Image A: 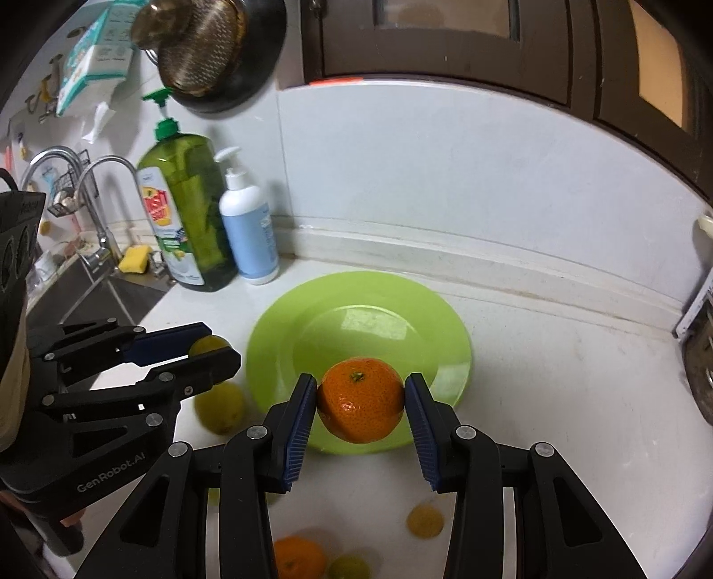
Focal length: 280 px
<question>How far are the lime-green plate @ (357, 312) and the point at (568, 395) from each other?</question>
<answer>approximately 259 millimeters</answer>
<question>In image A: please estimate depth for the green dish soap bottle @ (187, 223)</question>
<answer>approximately 278 millimeters</answer>
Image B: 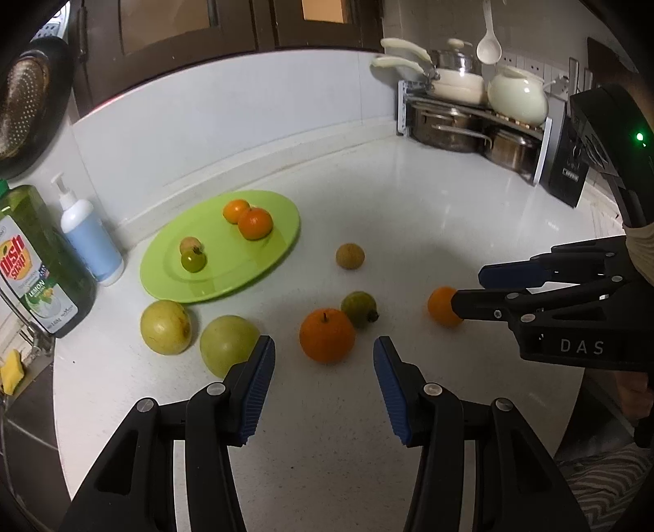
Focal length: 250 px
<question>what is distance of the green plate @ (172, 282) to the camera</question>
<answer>approximately 246 millimeters</answer>
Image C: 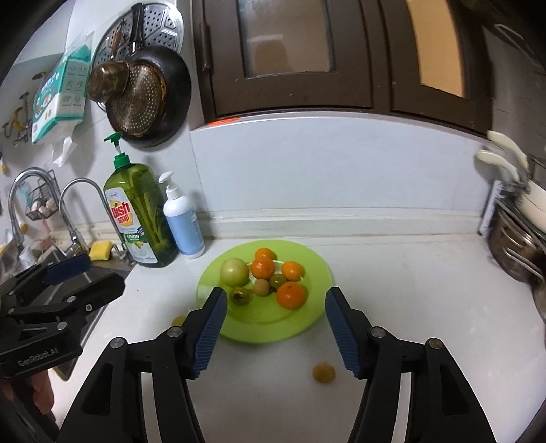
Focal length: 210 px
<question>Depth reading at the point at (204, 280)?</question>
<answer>approximately 345 millimeters</answer>
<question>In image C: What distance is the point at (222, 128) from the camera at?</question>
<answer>approximately 351 millimeters</answer>
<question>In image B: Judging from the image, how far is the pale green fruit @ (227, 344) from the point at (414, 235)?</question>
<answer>approximately 238 millimeters</answer>
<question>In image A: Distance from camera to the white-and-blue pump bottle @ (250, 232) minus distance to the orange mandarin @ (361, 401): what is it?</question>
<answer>approximately 196 millimeters</answer>
